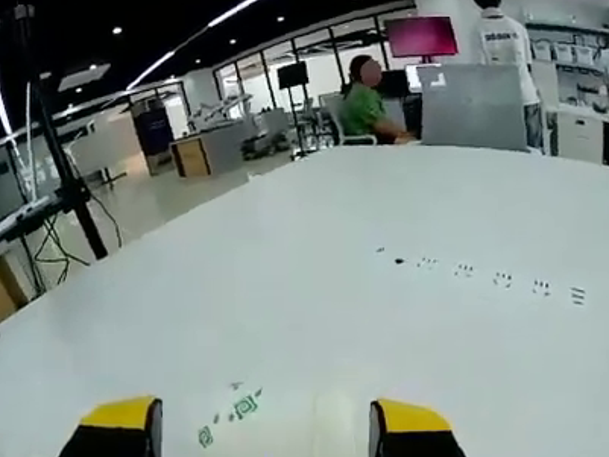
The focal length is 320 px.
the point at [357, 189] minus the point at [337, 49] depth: -4.40 m
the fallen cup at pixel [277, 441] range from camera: 0.12 m
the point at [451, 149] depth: 0.78 m
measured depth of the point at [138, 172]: 4.94 m
